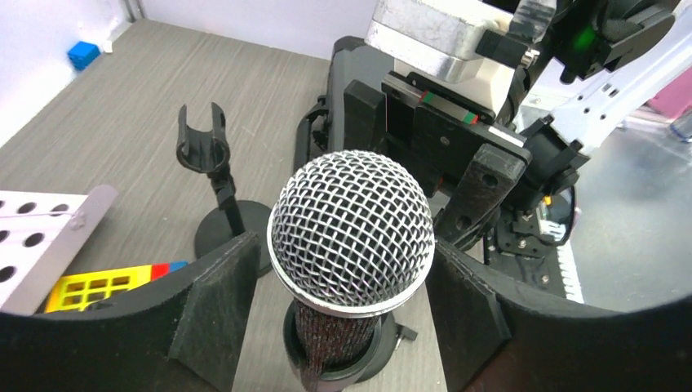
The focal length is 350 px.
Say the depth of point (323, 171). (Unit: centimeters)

10.2

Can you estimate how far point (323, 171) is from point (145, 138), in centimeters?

53.8

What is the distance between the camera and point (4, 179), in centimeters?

46.8

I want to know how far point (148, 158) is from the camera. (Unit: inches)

20.4

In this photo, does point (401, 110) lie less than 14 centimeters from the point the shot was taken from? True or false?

False

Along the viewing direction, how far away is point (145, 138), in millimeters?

539

